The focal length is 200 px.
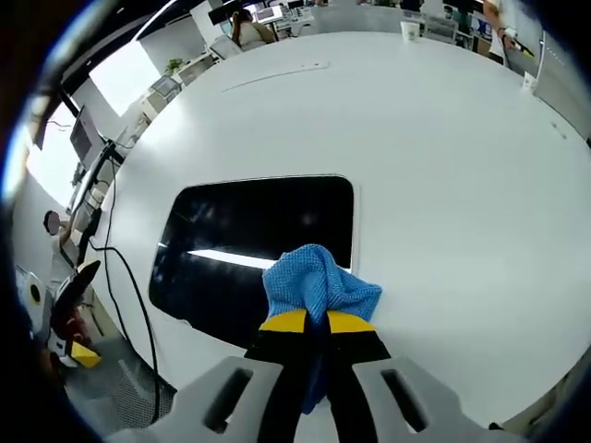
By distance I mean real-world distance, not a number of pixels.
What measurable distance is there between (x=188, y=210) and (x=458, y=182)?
0.30 meters

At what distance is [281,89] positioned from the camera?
0.30m

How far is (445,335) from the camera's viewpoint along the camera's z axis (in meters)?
0.10

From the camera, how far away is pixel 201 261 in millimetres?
168

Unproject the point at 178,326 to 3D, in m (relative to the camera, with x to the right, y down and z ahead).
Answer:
(-0.133, 0.106, 0.148)

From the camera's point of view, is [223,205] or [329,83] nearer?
[223,205]

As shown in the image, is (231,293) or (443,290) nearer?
(443,290)

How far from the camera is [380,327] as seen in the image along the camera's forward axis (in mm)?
118

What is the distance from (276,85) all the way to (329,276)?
0.38 m

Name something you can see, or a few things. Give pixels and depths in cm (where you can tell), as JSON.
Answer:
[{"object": "bunched blue cleaning cloth", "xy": [319, 281], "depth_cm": 11.0}, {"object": "dark rectangular mirror", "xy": [254, 231]}, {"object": "paper cup", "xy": [408, 29]}, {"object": "white table", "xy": [443, 166], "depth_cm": 16.0}]

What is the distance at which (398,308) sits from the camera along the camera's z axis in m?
0.12

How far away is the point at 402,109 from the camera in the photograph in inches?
8.29

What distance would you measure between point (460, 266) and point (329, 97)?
28.0 cm

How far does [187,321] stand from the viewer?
0.14 meters

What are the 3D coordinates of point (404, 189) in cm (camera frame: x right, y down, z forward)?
(8.9, -3.1, 15.8)

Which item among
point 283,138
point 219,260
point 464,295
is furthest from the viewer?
point 283,138

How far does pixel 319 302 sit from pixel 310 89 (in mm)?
328

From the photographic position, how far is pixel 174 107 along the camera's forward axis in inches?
19.24
